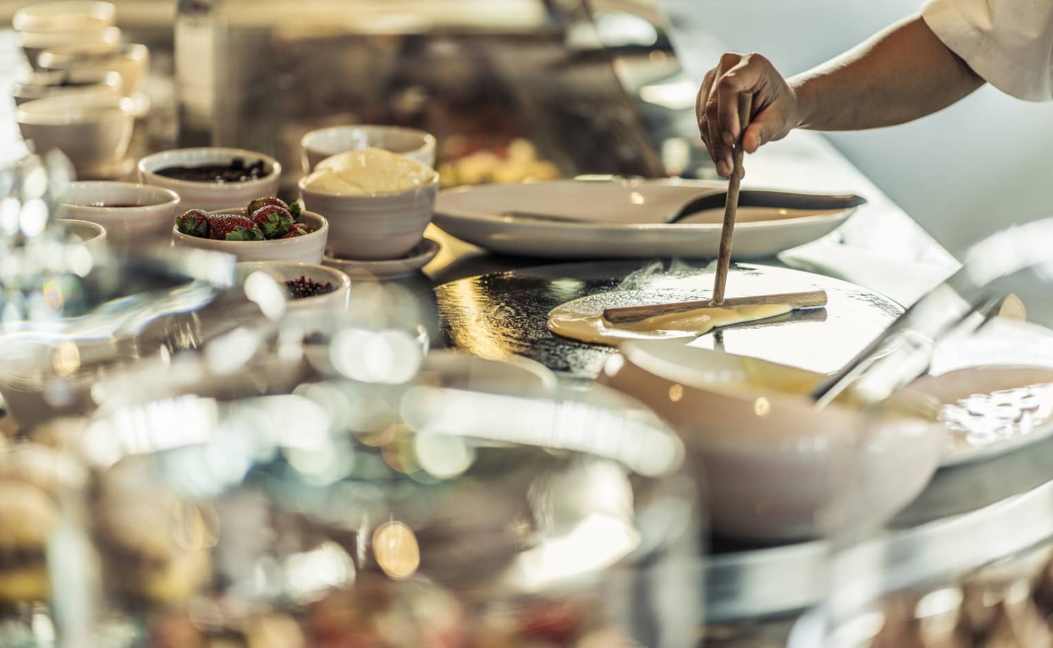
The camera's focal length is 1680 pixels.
Q: Estimate how far the white ceramic bowl near (x=780, y=441) lies from the round crepe griddle near (x=605, y=286) in the physical scene. Give it in feet. Leave out the unit.
A: 1.7
Q: What is the real-world size of the bowl of chocolate sauce near (x=212, y=176) at its longest? Give it in feet. Leave out the unit.
A: 0.5
Q: Estimate how far from the lens the white ceramic bowl near (x=780, y=441) is. Give it in feet. Leave out the unit.
A: 3.4
Q: Longest visible extent of the round crepe griddle? Give it in feet. Leave out the unit.
A: 1.3
Q: What is the real-world size of the white serving dish near (x=615, y=220) at its longest? Give it in feet. Leave out the unit.
A: 1.3
